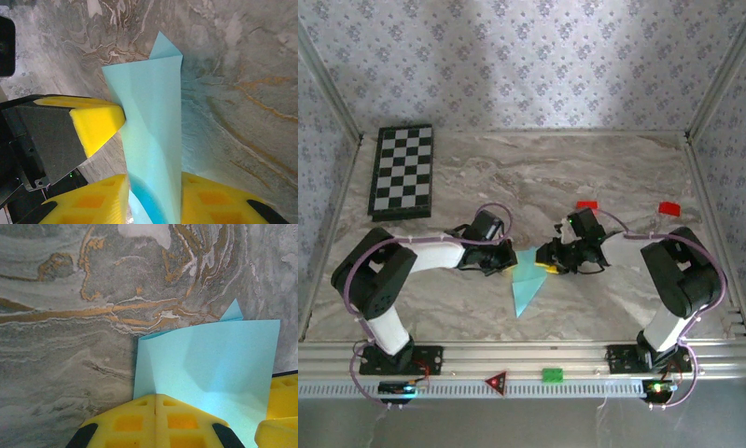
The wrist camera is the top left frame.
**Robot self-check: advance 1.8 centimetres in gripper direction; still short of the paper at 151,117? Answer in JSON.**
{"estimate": true}

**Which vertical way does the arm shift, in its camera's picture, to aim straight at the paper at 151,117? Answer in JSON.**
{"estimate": "up"}

